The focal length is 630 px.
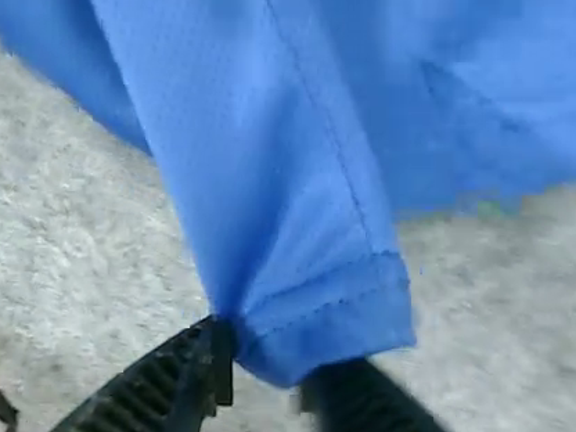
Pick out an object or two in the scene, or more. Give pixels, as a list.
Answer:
- blue shirt [292, 110]

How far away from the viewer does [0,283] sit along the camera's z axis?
196mm

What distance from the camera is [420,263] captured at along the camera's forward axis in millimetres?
173

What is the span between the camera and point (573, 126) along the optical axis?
0.485 ft

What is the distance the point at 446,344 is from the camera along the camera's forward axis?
0.604ft

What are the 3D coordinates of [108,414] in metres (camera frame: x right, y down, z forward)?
(-0.029, 0.032, 0.099)

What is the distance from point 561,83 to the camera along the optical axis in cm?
14.5

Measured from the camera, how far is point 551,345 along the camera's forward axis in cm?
17.9

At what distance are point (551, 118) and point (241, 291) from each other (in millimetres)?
81

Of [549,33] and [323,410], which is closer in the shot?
[323,410]

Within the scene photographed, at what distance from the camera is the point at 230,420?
0.211 meters

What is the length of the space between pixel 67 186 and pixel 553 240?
0.132m

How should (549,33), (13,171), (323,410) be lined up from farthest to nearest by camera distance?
1. (13,171)
2. (549,33)
3. (323,410)

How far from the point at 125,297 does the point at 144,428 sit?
98 millimetres

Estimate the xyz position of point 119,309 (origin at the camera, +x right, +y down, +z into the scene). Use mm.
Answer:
(-53, 29, 195)

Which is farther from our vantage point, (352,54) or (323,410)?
(352,54)

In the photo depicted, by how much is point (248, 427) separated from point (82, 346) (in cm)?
6.2

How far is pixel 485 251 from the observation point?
0.551 feet
